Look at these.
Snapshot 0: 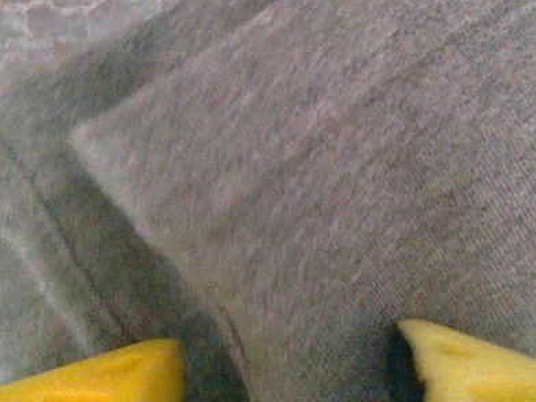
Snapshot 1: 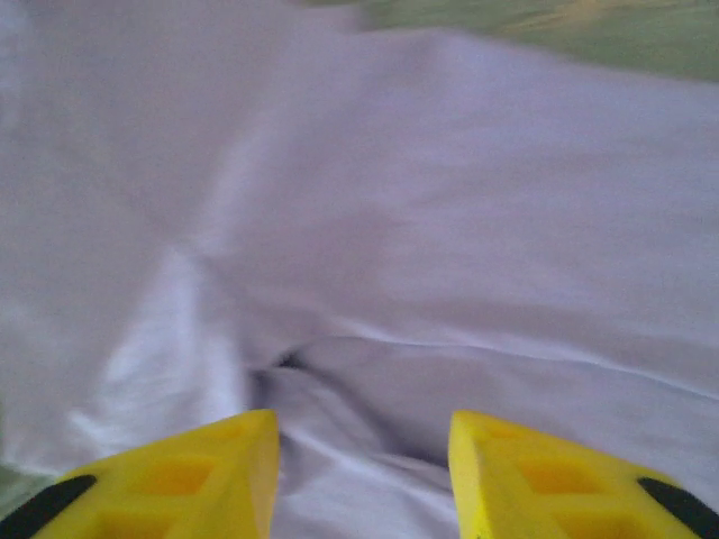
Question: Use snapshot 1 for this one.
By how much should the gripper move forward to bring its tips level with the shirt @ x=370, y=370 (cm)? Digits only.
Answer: 8.8

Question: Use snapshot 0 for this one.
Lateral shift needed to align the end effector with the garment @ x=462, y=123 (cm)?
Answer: right by 3.3

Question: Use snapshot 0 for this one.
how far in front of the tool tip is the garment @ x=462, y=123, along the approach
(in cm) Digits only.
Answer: 2.4

